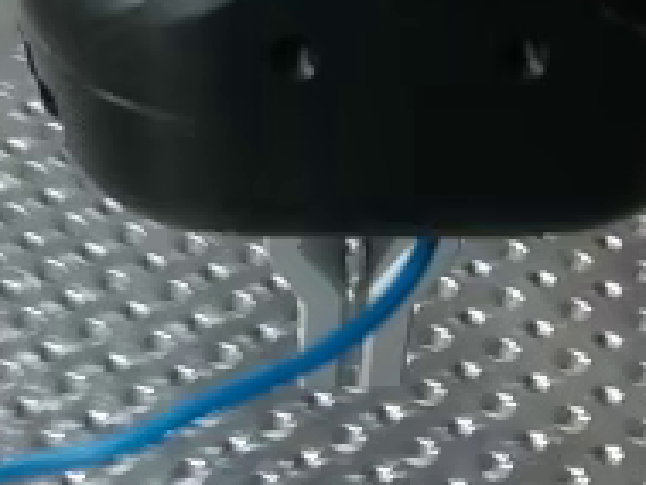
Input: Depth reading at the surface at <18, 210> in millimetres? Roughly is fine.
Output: roughly 331 mm
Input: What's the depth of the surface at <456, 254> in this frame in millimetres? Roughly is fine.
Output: roughly 322 mm
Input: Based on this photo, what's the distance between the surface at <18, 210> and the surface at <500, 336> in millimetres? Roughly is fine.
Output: roughly 157 mm
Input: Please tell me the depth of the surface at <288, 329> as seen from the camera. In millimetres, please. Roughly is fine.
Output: roughly 303 mm
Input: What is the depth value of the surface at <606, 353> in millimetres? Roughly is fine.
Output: roughly 302 mm
